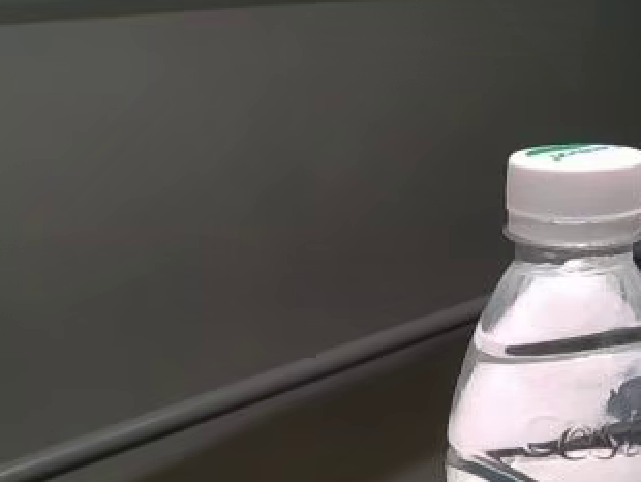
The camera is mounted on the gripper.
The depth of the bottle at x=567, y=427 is 18.5 cm.
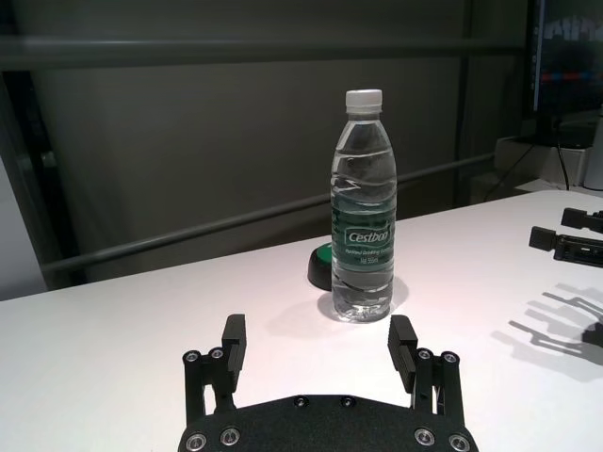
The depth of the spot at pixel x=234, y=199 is 100.0 cm.
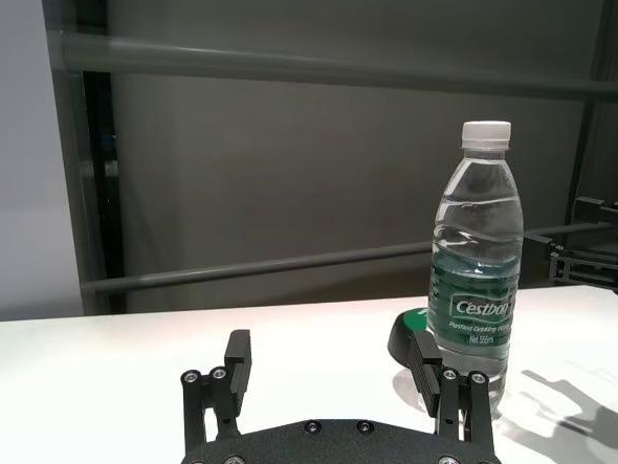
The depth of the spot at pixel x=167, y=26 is 76.1 cm.
